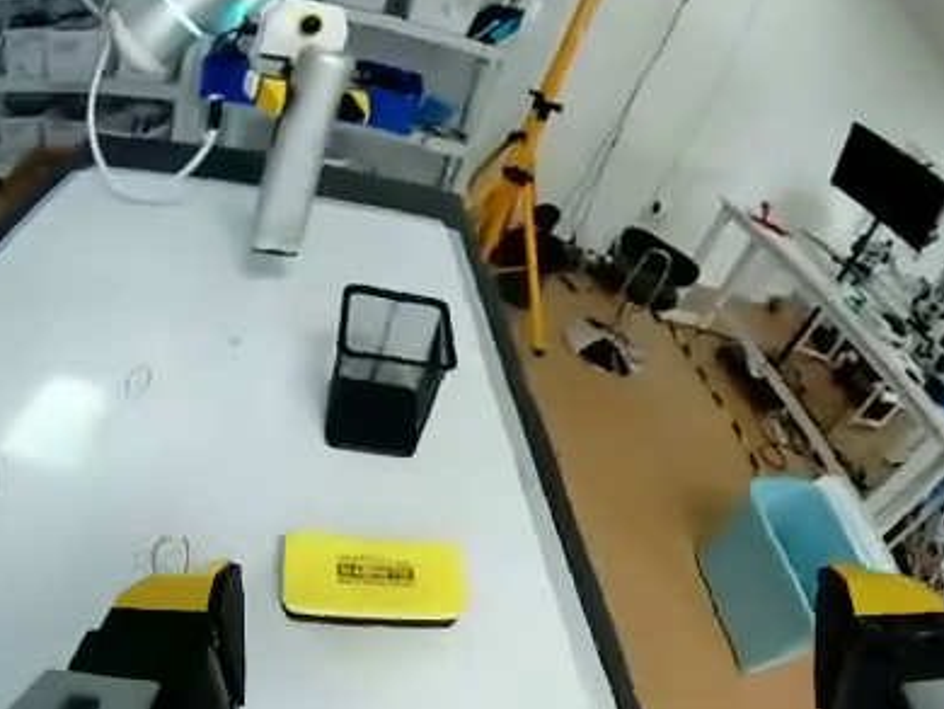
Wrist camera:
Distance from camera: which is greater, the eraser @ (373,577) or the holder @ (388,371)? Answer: The holder
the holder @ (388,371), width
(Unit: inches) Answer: 2.8 in
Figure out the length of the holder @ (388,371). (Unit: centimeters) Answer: 11.9 cm
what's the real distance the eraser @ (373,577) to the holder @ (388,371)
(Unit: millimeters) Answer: 128 mm
